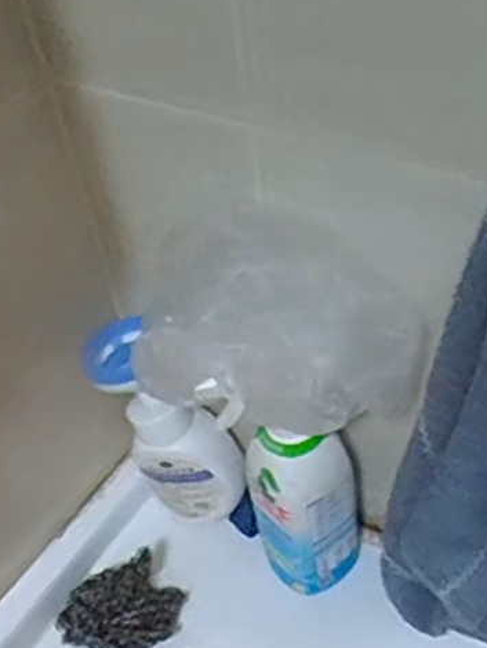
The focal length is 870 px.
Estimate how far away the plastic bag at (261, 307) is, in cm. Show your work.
Endpoints: (136, 343), (427, 341)
True size ≈ 17.2 cm
Size in the image = √((427 - 136)² + (343 - 341)²) = 291 px
Depth = focal length · true size / size in the image = 870 · 17.2 / 291 = 51.4 cm
